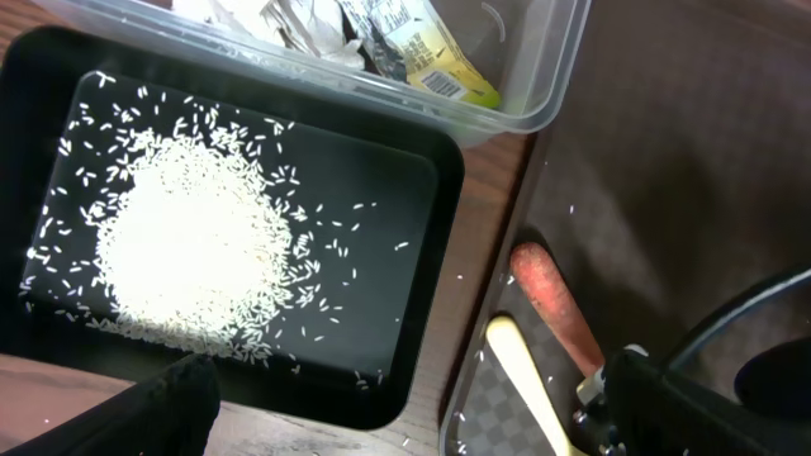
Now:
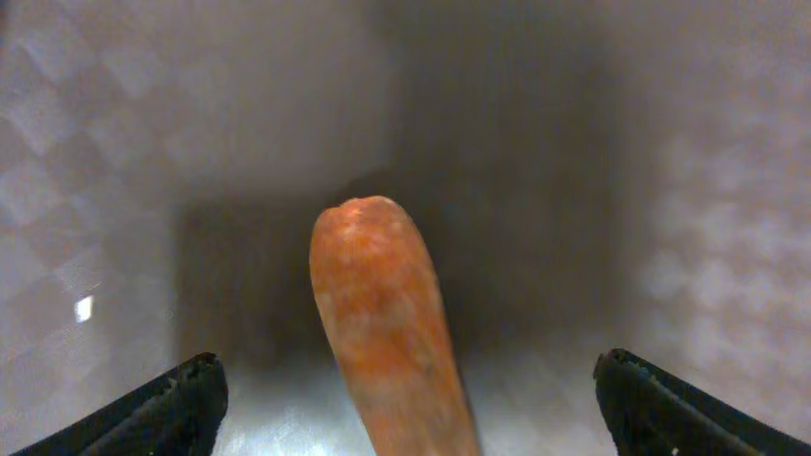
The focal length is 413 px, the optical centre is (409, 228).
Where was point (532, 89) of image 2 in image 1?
[719, 155]
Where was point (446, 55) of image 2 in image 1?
[689, 139]
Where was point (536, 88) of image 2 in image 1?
[720, 155]
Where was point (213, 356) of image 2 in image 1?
on the gripper
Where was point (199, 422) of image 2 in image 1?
on the gripper
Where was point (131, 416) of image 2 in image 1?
on the gripper
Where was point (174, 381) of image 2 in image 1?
on the gripper
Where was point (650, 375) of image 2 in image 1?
on the gripper
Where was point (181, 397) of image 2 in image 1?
on the gripper
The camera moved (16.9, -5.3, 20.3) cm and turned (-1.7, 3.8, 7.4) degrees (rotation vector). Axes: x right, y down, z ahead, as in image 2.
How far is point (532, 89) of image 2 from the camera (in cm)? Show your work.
Match in image 1: (719, 155)
Lens distortion: small
Corrected for the turn = (719, 155) rotated by (1.7, -3.8, -7.4) degrees = (668, 110)
Shift in x = 668 - 532 = 136 px
Pixels from centre = 668 - 409 = 259 px
Depth = (focal length * move right - pixels from centre * move ahead) / shift = (413 * 16.9 - 259 * 20.3) / 136 = (6979.7 - 5257.7) / 136 = 1722 / 136 = 12.7 cm
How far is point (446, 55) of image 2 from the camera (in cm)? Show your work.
Match in image 1: (689, 139)
Lens distortion: small
Corrected for the turn = (689, 139) rotated by (1.7, -3.8, -7.4) degrees = (639, 97)
Shift in x = 639 - 446 = 193 px
Pixels from centre = 639 - 409 = 230 px
Depth = (focal length * move right - pixels from centre * move ahead) / shift = (413 * 16.9 - 230 * 20.3) / 193 = (6979.7 - 4669) / 193 = 2310.7 / 193 = 12.0 cm
